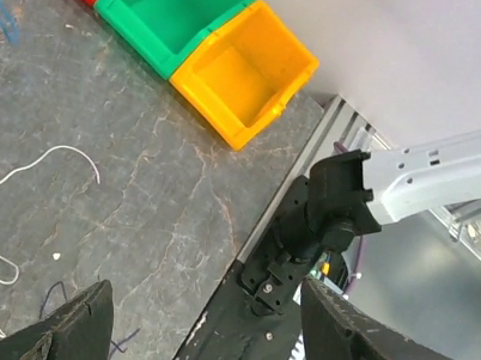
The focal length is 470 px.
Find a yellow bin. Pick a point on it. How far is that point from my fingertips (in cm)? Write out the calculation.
Where the fingertips would meet: pixel (204, 291), depth ≈ 14.9 cm
Yellow bin: pixel (245, 72), depth ≈ 67.4 cm
Forward = object depth − fingertip depth = 67.4 − 14.9 = 52.5 cm
Right of the fingertips ≈ 5.1 cm
Down from the fingertips ≈ -24.6 cm
Straight-line distance = √(forward² + right² + down²) = √(52.5² + 5.1² + (-24.6)²) = 58.2 cm
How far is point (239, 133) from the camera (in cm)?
56.7
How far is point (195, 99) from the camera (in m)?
0.563
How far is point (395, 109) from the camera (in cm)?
74.2
